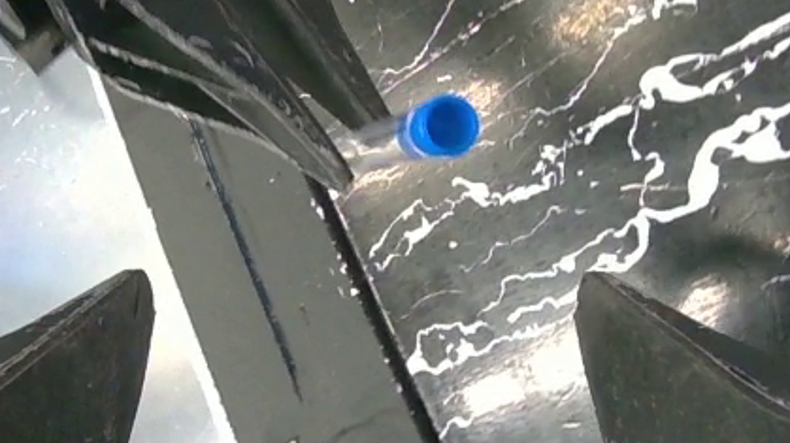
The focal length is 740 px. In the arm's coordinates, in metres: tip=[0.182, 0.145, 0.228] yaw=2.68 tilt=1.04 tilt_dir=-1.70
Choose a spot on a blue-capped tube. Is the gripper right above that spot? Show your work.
Blue-capped tube: at (442, 127)
Spot straight below the gripper: (603, 263)
Error right in the picture ≈ 0.014 m (as if seen from straight overhead; perspective puts the point's pixel left of the landing spot)
Error up in the picture ≈ 0.033 m
Picture right, in the arm's axes = (cos(yaw), sin(yaw)) = (cos(2.68), sin(2.68)) = (-0.895, 0.445)
Picture up, in the arm's axes = (-sin(yaw), cos(yaw)) = (-0.445, -0.895)
Move = error right · picture right + error up · picture up = 0.014 · (-0.895, 0.445) + 0.033 · (-0.445, -0.895) = (-0.027, -0.023) m
Target = tip + move = (0.182, 0.145) + (-0.027, -0.023) = (0.155, 0.122) m
Distance to move = √((-0.027)² + (-0.023)²) = 0.035 m
Lined up (within 0.02 m)? 0.035 ≥ 0.02, so no
